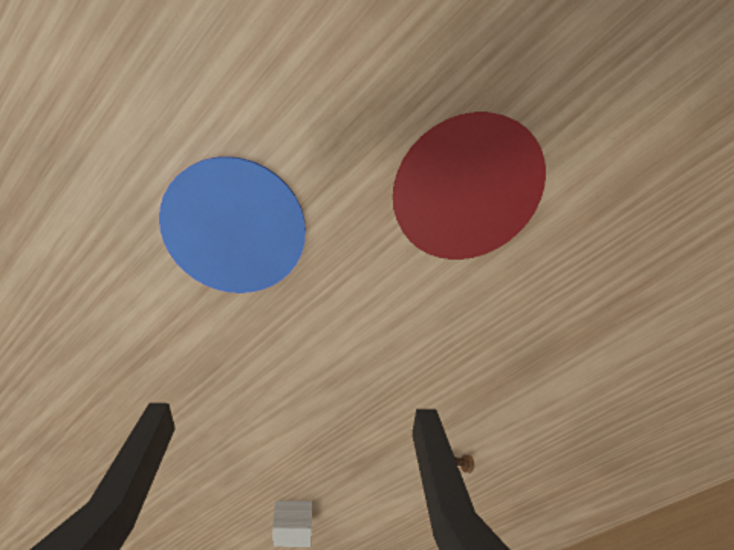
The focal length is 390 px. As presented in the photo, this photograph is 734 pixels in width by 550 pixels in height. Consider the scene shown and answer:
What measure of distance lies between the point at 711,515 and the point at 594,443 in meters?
1.923

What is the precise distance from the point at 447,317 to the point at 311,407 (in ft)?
0.444

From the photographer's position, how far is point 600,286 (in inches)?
11.47

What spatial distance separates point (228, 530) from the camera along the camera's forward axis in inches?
15.82

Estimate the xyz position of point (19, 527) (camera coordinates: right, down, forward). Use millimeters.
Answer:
(-365, 266, 371)

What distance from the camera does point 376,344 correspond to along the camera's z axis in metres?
0.297

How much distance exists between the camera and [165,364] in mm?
286

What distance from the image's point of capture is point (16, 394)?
0.286 metres

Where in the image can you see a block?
[292,524]

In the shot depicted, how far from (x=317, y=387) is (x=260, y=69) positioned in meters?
0.229

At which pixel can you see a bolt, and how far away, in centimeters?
(465, 463), 36.1 centimeters

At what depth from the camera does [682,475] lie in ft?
1.355

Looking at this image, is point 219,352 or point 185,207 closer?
point 185,207

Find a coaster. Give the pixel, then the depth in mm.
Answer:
(233,225), 234 mm

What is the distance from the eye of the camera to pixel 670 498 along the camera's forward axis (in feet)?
1.416

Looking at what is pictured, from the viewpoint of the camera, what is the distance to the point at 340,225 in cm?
24.7

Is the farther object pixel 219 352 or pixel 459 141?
pixel 219 352

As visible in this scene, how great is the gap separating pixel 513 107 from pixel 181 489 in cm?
42.1

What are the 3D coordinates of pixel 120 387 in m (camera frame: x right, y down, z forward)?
(-0.198, 0.090, 0.293)

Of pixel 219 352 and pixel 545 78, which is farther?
pixel 219 352
